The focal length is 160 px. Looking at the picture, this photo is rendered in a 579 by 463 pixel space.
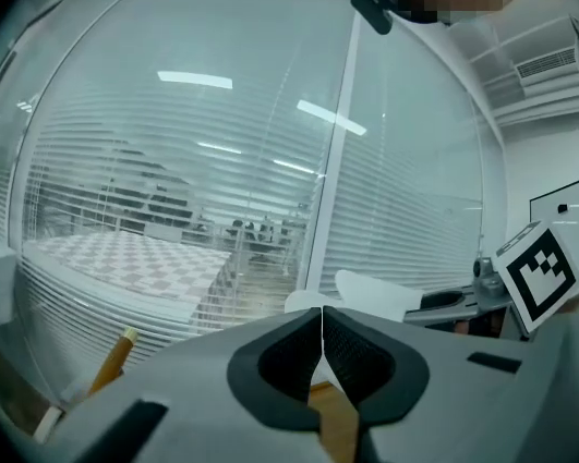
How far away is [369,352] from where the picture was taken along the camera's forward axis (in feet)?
0.21

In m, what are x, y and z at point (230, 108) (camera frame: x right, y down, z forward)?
(-0.143, -0.278, 0.321)

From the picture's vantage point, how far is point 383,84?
1.344 ft

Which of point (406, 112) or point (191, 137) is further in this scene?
point (406, 112)

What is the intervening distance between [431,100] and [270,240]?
93.6 centimetres

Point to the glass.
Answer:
(179,166)

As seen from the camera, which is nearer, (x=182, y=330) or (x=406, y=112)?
(x=182, y=330)

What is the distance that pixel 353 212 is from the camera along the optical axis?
0.41 m

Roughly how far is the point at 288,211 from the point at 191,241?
216 millimetres

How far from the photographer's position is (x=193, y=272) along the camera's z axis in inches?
13.01

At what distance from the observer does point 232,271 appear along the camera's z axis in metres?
0.35

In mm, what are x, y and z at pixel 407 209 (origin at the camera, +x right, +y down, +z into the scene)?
(379, -71, 450)

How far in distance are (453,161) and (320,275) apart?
818mm

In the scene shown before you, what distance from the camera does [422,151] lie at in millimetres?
459

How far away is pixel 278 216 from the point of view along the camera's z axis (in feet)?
1.20

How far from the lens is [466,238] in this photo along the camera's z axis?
0.56m

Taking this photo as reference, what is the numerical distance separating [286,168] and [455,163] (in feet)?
2.68
